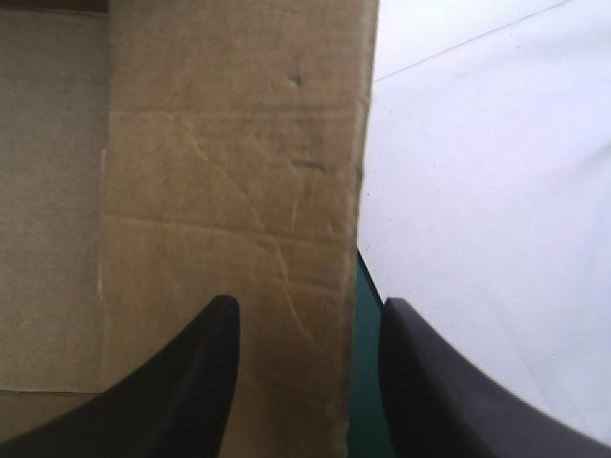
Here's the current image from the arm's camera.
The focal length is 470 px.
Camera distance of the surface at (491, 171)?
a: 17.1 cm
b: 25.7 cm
b
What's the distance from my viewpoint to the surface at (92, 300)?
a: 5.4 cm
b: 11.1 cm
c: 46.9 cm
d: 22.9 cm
d
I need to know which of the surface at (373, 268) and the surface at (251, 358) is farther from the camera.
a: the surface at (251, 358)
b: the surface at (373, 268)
b
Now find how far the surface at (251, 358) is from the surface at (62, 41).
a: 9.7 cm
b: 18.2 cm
b
